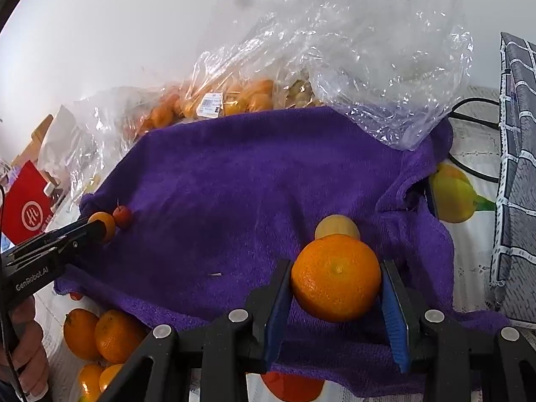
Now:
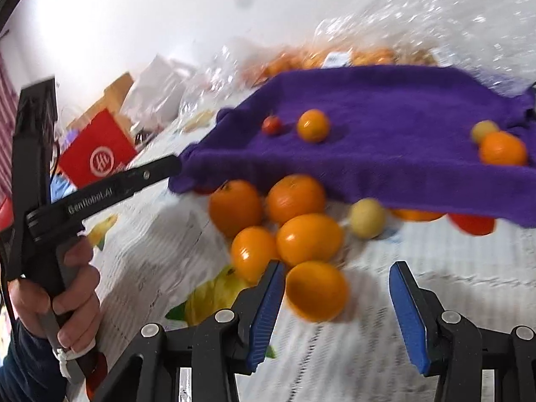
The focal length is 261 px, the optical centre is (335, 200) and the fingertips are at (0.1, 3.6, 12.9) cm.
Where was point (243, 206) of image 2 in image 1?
[82, 338]
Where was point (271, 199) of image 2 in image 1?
[96, 338]
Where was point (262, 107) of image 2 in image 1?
[121, 186]
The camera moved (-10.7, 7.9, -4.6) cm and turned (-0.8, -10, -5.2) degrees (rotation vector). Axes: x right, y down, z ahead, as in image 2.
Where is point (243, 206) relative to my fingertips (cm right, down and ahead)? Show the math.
In image 1: (82, 338)
Lens distortion: too large to triangulate
Depth ≈ 17.2 cm
Right of the camera ≈ -6.3 cm
Down from the camera ≈ 0.4 cm
From the fingertips = (right, down, depth) - fingertips = (-6.3, 0.4, 17.2) - (0.1, 3.6, 12.9) = (-6.4, -3.2, 4.3) cm
If I closed now, would that point be between the fingertips? no
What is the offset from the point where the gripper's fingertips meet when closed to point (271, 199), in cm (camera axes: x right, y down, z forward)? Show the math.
In image 1: (96, 338)
Lens distortion: too large to triangulate
Depth ≈ 17.4 cm
Right of the camera = (x - centre x) × depth / focal length = (271 - 335) × 17.4 / 261 = -4.3 cm
Down from the camera = (y - centre y) × depth / focal length = (199 - 200) × 17.4 / 261 = -0.1 cm
From the fingertips = (right, down, depth) - fingertips = (-4.3, -0.1, 17.4) - (0.1, 3.6, 12.9) = (-4.4, -3.7, 4.5) cm
If I closed now, would that point be between the fingertips? no
